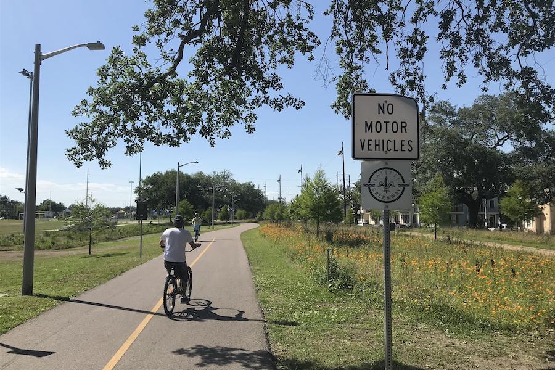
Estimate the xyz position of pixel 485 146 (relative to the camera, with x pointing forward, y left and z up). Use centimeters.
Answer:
(4706, -2556, 473)

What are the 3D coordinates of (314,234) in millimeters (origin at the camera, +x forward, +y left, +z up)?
(28172, -2698, -3650)

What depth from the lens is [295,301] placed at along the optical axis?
26.5 ft

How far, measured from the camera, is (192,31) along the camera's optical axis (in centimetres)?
749

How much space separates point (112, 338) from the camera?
228 inches

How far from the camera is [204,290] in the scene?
966 cm

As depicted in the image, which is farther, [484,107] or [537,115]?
[484,107]

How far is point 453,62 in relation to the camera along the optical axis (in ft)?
24.2

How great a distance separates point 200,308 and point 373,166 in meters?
5.55

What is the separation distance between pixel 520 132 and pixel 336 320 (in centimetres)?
455

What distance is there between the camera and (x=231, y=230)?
155 feet

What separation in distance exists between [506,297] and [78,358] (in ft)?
23.7

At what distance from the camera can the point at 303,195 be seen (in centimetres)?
3105

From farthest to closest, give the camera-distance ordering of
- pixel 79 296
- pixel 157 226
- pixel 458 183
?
pixel 157 226
pixel 458 183
pixel 79 296

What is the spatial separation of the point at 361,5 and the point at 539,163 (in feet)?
148

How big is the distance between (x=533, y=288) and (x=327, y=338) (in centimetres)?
536

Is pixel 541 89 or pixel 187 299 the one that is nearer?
pixel 541 89

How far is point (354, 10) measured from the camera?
7.61 m

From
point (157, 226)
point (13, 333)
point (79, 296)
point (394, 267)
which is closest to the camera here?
point (13, 333)

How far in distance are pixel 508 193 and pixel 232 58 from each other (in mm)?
41294

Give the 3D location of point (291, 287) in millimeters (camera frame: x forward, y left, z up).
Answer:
(9523, -345, -2552)

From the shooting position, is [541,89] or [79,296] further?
[79,296]

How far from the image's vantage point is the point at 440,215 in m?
31.3
